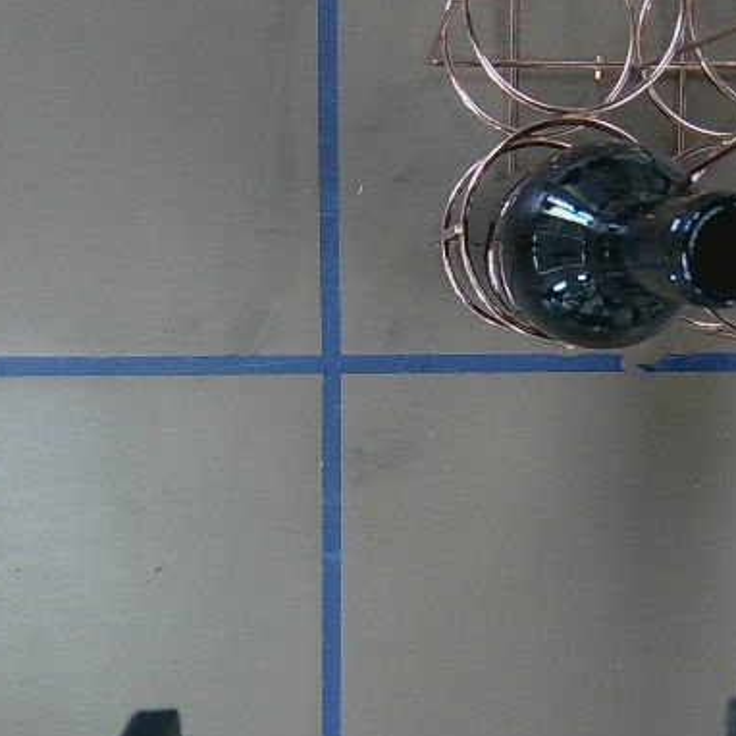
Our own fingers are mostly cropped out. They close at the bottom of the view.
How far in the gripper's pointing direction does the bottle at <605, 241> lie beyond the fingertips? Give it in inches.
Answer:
5 inches forward.
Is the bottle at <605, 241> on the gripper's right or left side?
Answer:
Right, no doubt.
